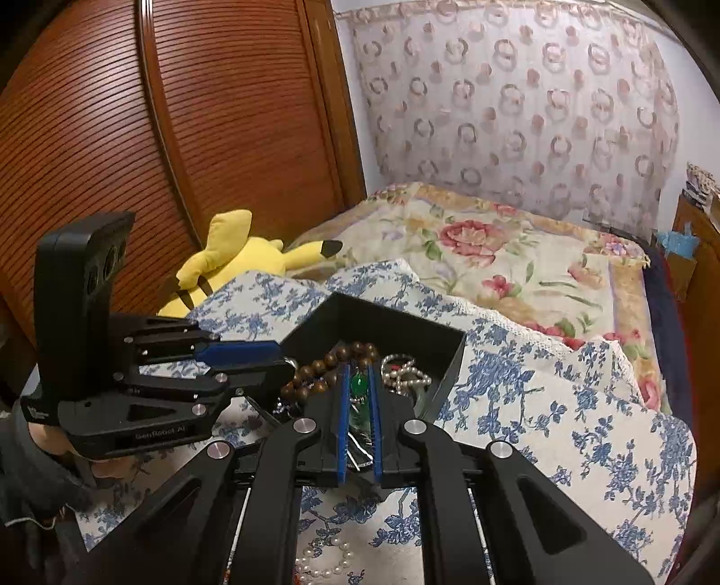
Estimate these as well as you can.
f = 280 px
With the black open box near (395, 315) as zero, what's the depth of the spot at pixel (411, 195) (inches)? With the black open box near (395, 315) set to zero depth, the spot at pixel (411, 195) sits at 38.6 inches.
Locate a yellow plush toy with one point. (234, 256)
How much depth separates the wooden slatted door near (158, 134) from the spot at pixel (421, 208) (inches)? Measured from the camera, the spot at pixel (421, 208) sits behind the wooden slatted door near (158, 134) by 23.1 inches.
